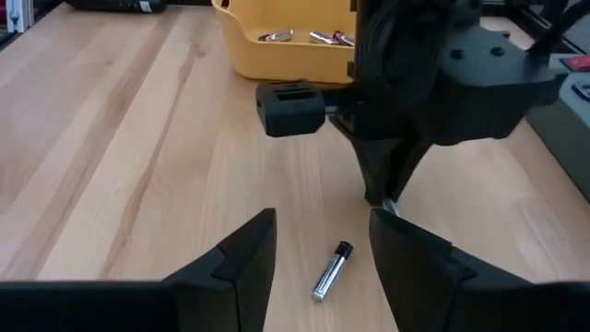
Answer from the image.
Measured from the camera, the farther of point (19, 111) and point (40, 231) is point (19, 111).
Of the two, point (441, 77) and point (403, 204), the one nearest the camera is point (441, 77).
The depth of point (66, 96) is 303 millimetres.
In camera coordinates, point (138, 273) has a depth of 191 millimetres.
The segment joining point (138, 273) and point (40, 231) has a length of 82 millimetres.
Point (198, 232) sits 212 millimetres from the camera.
